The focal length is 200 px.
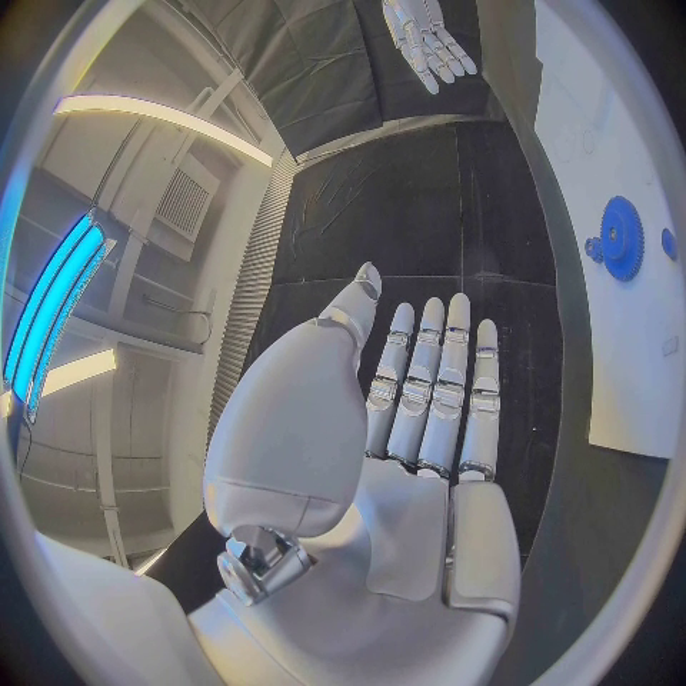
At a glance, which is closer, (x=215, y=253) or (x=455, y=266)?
(x=455, y=266)

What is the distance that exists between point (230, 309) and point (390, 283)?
1.18 m

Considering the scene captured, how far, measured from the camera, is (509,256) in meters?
0.56

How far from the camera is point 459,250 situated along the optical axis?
648 mm

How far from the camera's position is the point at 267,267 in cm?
116.5

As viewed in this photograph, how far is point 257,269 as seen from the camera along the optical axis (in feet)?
4.01

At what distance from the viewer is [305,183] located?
1.17 m

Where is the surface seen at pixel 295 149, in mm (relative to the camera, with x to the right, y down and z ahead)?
(-364, -1110, 1091)

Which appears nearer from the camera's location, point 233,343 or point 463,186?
point 463,186

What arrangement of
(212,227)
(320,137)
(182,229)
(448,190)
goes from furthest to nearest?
(212,227) → (182,229) → (320,137) → (448,190)

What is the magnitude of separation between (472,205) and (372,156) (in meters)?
0.63

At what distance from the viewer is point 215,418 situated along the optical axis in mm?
1144

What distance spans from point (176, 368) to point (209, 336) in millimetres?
507

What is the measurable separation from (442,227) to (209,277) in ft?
6.03

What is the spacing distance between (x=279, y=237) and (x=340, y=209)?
1.536 ft

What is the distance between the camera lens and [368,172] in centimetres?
91.8

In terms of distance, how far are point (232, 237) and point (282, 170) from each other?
2.142 feet

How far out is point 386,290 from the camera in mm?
766

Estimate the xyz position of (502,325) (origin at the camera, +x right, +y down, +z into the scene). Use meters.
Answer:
(0.551, -0.054, 0.554)

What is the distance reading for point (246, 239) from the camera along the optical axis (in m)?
1.39

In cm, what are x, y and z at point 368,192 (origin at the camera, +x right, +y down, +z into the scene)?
(11.3, -63.4, 89.2)

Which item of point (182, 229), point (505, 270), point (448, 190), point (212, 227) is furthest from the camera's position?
point (212, 227)

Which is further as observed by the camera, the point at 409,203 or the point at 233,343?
the point at 233,343
